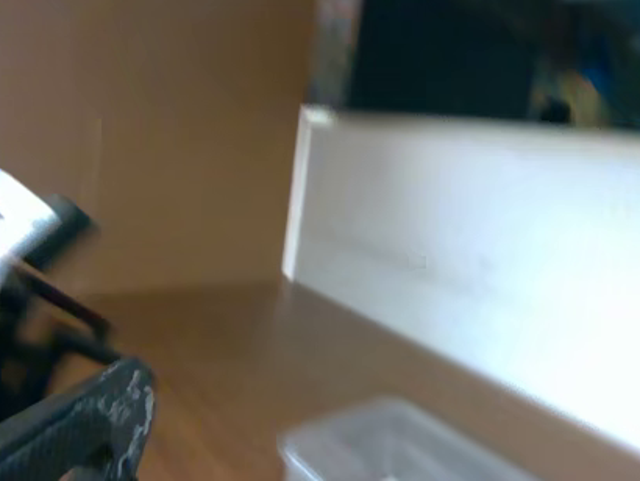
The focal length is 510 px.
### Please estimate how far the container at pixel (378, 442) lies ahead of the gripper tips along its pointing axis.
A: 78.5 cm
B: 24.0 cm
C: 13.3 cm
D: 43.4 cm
B

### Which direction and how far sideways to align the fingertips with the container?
left 1.8 cm

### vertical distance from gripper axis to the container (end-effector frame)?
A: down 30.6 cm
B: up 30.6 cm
A

